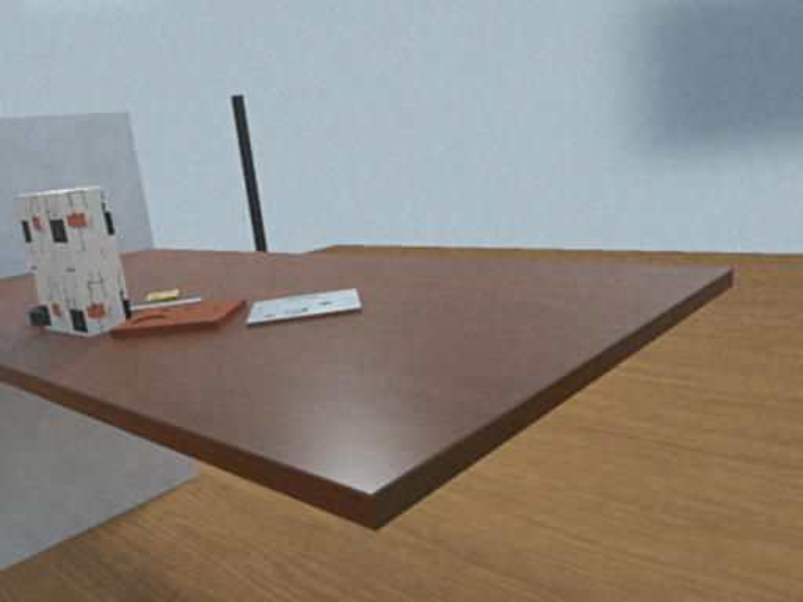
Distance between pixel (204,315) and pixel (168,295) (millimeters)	268 mm
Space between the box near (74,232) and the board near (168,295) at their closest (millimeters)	93 mm
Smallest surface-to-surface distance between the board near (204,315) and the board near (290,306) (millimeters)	18 mm
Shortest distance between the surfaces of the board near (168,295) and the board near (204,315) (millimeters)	101 mm
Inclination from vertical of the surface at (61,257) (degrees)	0 degrees
